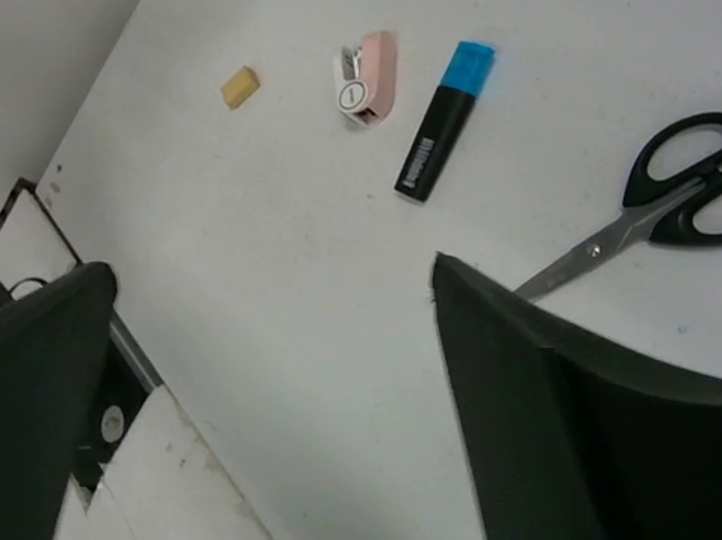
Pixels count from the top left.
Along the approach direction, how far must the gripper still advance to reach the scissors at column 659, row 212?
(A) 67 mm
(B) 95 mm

B

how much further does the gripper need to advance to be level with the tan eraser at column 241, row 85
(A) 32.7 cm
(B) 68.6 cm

A

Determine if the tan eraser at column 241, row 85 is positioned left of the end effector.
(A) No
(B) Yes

B

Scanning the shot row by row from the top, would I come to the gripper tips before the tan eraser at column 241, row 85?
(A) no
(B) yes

A

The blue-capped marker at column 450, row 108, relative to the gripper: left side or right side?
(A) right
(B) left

A

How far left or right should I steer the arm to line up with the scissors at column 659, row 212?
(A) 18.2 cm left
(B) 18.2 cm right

B

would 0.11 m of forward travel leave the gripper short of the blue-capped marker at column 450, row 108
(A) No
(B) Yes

B

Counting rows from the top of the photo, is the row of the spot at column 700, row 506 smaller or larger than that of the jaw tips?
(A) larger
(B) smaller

A

